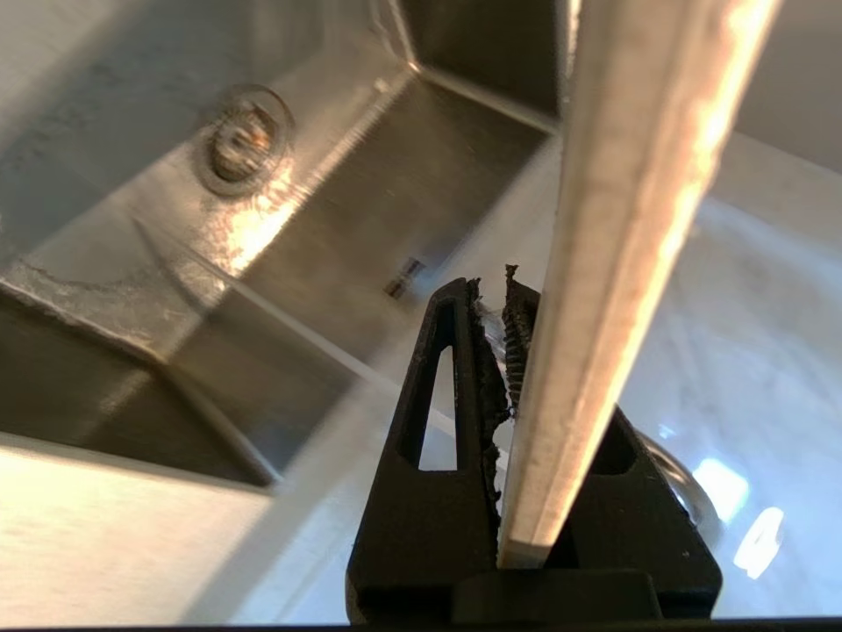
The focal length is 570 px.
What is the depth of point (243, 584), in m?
0.57
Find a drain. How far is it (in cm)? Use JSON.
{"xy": [244, 141], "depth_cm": 56.5}
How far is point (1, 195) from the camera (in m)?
0.41
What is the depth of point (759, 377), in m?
0.60
